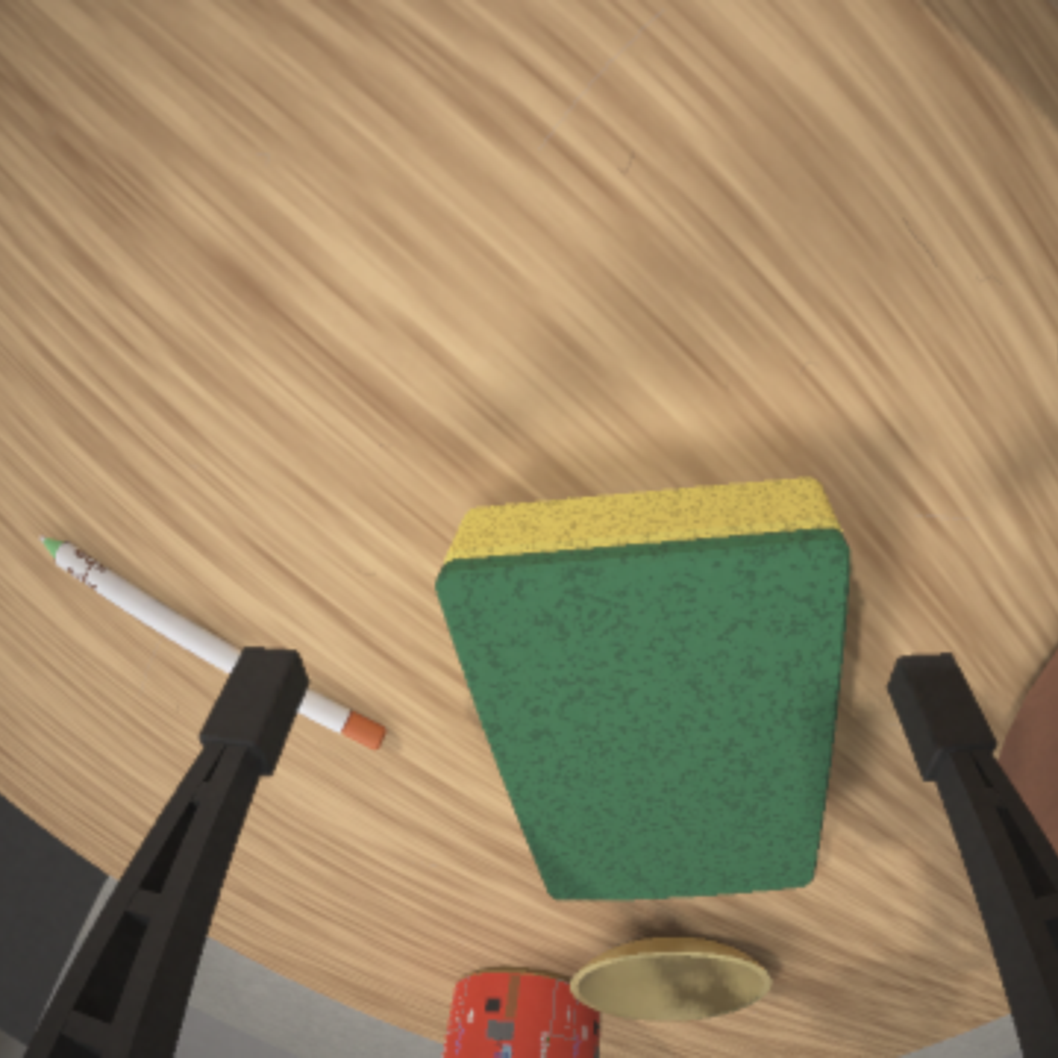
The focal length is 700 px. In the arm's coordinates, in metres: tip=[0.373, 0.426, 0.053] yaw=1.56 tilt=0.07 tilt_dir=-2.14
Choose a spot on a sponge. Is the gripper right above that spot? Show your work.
Sponge: at (656, 680)
Spot straight below the gripper: (603, 617)
Offset right in the image: about 0.009 m
Offset up in the image: about -0.015 m
Image right, in the arm's axes = (cos(yaw), sin(yaw)) = (cos(1.56), sin(1.56)) = (0.011, 1.000)
Image up, in the arm's axes = (-sin(yaw), cos(yaw)) = (-1.000, 0.011)
Move = offset right * image right + offset up * image up = 0.009 * (0.011, 1.000) + (-0.015) * (-1.000, 0.011) = (0.015, 0.009) m
Target = tip + move = (0.373, 0.426) + (0.015, 0.009) = (0.388, 0.435) m
Distance to move = sqrt(0.015^2 + 0.009^2) = 0.017 m
Lined up (within 0.02 m)? 0.017 < 0.02, so yes
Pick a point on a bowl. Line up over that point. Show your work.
Bowl: at (671, 980)
Spot straight below the gripper: (603, 617)
Offset right in the image: about 0.026 m
Offset up in the image: about -0.209 m
Image right, in the arm's axes = (cos(yaw), sin(yaw)) = (cos(1.56), sin(1.56)) = (0.011, 1.000)
Image up, in the arm's axes = (-sin(yaw), cos(yaw)) = (-1.000, 0.011)
Move = offset right * image right + offset up * image up = 0.026 * (0.011, 1.000) + (-0.209) * (-1.000, 0.011) = (0.209, 0.024) m
Target = tip + move = (0.373, 0.426) + (0.209, 0.024) = (0.582, 0.450) m
Distance to move = sqrt(0.209^2 + 0.024^2) = 0.210 m
Lined up to begin with (within 0.02 m)? 0.210 >= 0.02, so no
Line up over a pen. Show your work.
Pen: at (201, 639)
Spot straight below the gripper: (603, 617)
Offset right in the image: about -0.105 m
Offset up in the image: about -0.032 m
Image right, in the arm's axes = (cos(yaw), sin(yaw)) = (cos(1.56), sin(1.56)) = (0.011, 1.000)
Image up, in the arm's axes = (-sin(yaw), cos(yaw)) = (-1.000, 0.011)
Move = offset right * image right + offset up * image up = -0.105 * (0.011, 1.000) + (-0.032) * (-1.000, 0.011) = (0.031, -0.105) m
Target = tip + move = (0.373, 0.426) + (0.031, -0.105) = (0.404, 0.321) m
Distance to move = sqrt(0.031^2 + (-0.105)^2) = 0.109 m
Lined up to begin with (within 0.02 m)? 0.109 >= 0.02, so no
